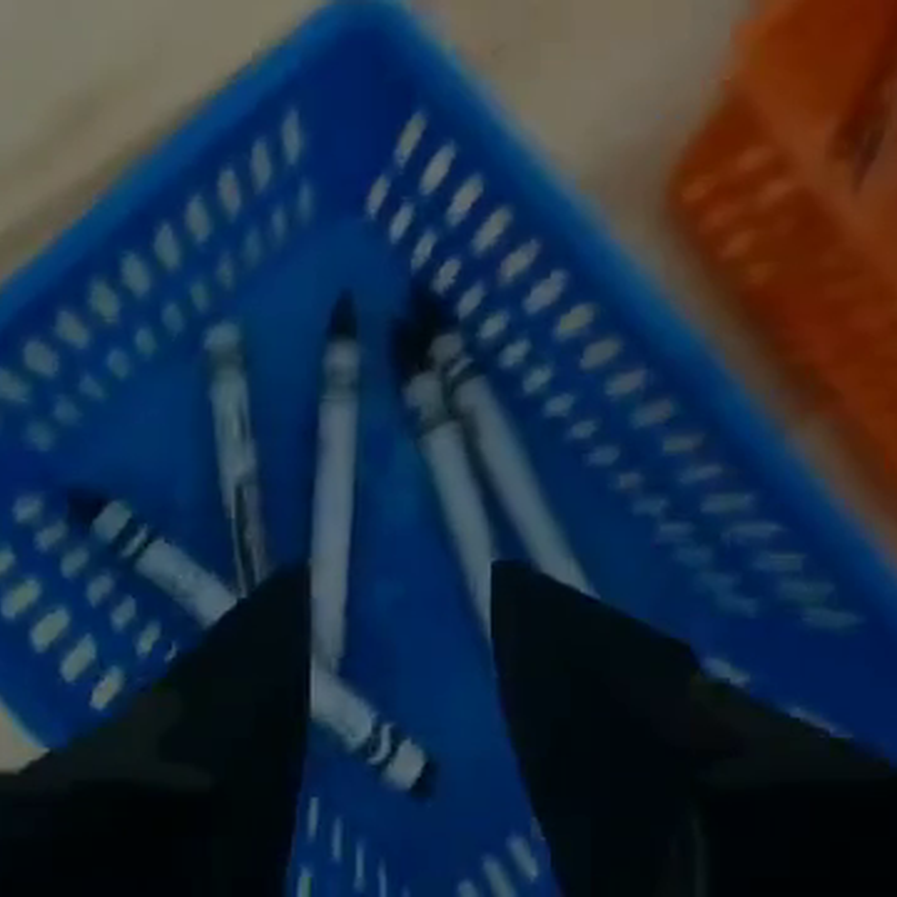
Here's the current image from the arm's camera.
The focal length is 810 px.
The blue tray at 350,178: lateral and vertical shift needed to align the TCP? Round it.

You'd go 1 centimetre left and 5 centimetres up.

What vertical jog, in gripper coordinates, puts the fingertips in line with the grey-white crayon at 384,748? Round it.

Move 6 centimetres down.

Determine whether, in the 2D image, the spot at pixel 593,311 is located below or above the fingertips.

In the 2D image, the spot at pixel 593,311 is above the fingertips.

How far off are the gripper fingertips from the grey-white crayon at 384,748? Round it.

It measures 8 centimetres.

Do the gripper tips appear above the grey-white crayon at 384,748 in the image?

Yes.

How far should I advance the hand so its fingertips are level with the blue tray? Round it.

7 centimetres in the pointing direction.

